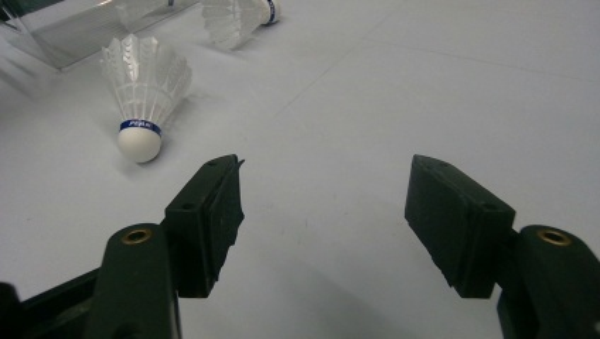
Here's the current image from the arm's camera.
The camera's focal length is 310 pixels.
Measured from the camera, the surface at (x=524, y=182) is 16 centimeters away.
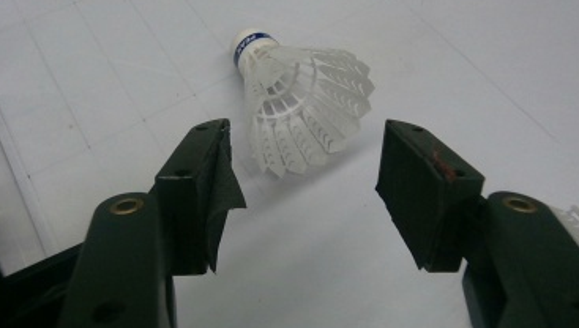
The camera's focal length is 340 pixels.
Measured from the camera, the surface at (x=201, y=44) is 20 centimeters away.
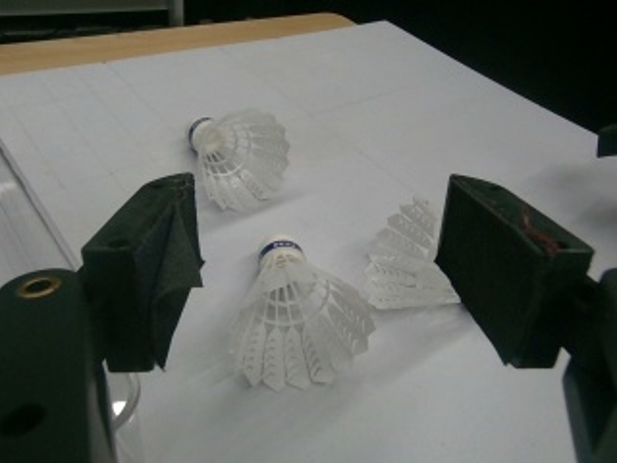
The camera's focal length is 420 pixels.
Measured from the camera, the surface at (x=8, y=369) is 5 centimeters away.
